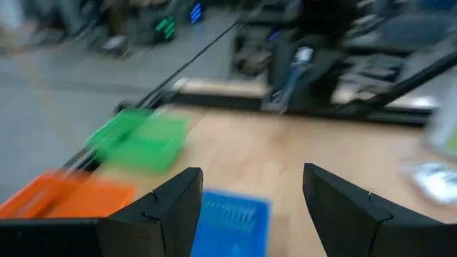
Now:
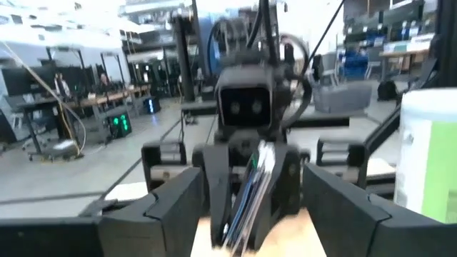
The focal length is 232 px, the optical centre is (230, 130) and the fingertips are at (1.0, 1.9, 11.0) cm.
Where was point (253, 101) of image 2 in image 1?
[327, 12]
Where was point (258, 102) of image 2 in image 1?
[331, 13]
